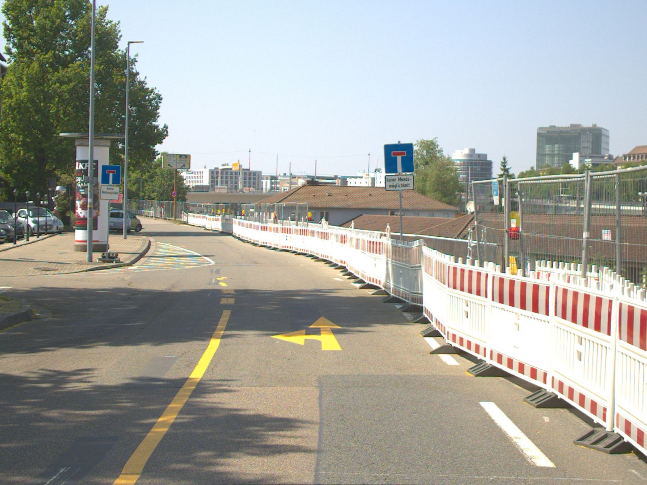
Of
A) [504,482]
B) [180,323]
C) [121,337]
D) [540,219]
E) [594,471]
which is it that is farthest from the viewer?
[180,323]

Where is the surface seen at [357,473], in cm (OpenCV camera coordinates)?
(20, 139, 837)

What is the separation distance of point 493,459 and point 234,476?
1.79m

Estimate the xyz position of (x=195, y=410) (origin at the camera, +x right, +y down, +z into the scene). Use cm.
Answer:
(-104, 136, 1124)

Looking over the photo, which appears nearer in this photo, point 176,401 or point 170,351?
point 176,401

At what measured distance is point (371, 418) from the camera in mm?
10796

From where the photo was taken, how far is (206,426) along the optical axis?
33.8ft

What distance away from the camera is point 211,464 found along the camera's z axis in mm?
8619

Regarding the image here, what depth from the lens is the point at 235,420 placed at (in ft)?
34.7

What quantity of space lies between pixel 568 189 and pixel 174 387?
434cm

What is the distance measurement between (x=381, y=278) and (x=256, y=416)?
1757cm

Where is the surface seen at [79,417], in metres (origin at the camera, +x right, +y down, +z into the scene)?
(-1.91, 1.37, 10.85)

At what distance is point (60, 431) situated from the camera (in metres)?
10.1

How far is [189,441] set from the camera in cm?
961

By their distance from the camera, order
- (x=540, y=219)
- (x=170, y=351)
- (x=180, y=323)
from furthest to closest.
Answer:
(x=180, y=323) → (x=170, y=351) → (x=540, y=219)

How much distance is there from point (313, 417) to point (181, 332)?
322 inches

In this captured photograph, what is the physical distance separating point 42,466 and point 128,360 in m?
6.80

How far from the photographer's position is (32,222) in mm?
72686

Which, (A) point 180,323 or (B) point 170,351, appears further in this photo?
(A) point 180,323

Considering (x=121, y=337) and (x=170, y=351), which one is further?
(x=121, y=337)

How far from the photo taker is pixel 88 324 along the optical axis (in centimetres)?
2048

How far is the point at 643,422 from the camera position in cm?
892

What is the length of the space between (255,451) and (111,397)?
3167 millimetres
